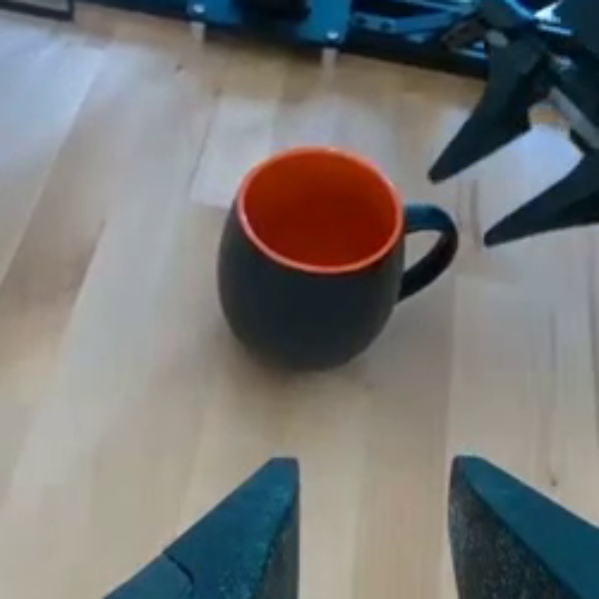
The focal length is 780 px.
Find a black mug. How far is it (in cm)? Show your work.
Pixel: (317, 281)
Edge pixels: (234, 331), (388, 183)
Apparent span = sqrt((388 - 234)^2 + (331 - 183)^2) = 214 px
True span ≈ 11.2 cm
Depth = focal length * true span / apparent span = 780 * 11.2 / 214 = 40.8 cm
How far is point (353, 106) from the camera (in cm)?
60.4
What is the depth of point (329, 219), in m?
0.431
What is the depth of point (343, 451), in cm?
44.5
